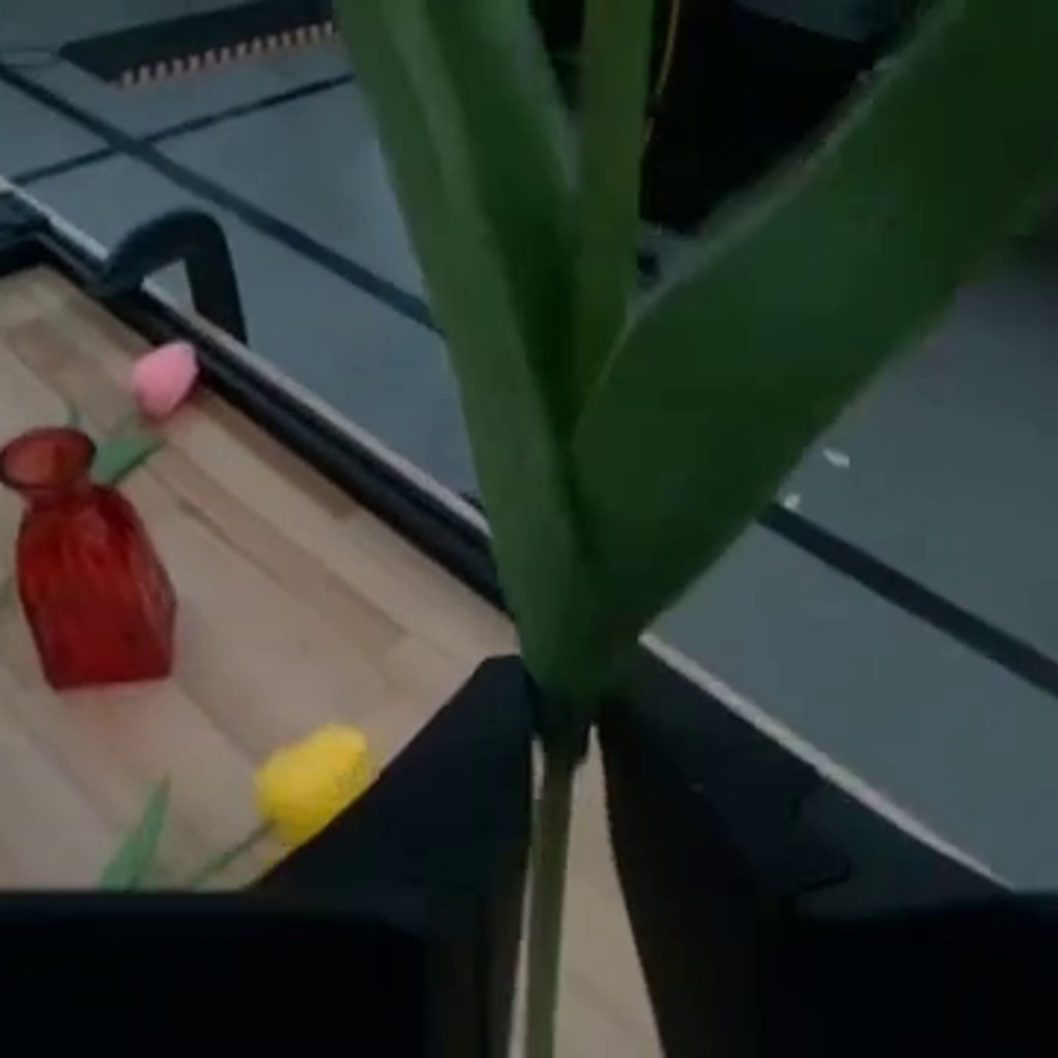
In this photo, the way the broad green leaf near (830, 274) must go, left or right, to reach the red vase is left.
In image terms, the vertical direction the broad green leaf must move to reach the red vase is down.
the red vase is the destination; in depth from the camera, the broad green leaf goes farther
